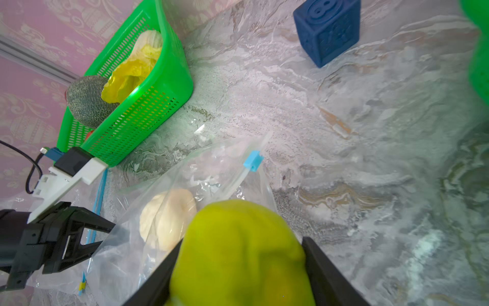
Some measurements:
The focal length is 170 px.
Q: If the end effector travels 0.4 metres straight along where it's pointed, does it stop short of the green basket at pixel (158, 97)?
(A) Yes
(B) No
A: B
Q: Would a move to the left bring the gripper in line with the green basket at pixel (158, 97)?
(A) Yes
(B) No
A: A
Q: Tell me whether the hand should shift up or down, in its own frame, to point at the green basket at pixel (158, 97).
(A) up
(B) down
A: A
